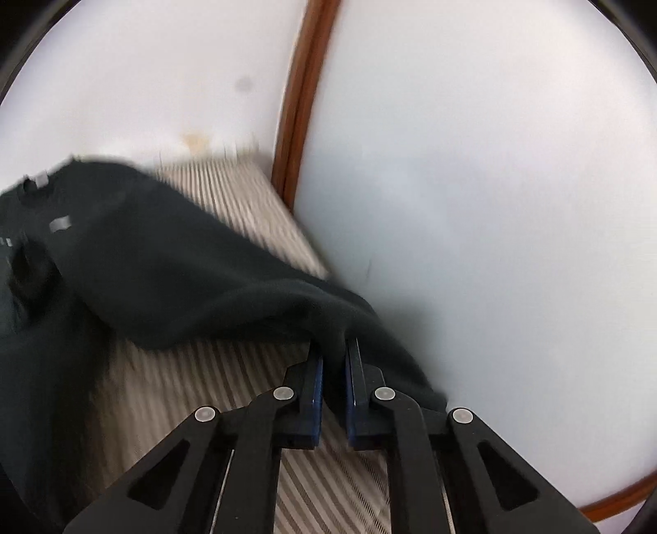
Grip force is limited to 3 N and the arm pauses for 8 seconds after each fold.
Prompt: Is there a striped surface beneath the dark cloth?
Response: Yes, there is.

Prompt: Which one is farther, camera-wise: the point near (329, 485) or the spot at pixel (146, 124)?
Response: That's the spot at pixel (146, 124).

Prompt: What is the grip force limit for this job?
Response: 3 N

Prompt: How far from the camera would you say the spot at pixel (412, 274) is?
Response: I'd say 31.6 cm.

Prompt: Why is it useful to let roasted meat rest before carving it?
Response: Resting helps the meat hold on to its juices when it is cut.

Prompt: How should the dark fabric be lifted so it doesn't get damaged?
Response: Grip it gently and lift slowly.

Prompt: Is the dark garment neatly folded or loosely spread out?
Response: It is loosely spread out, with part of it bunched up at the gripper.

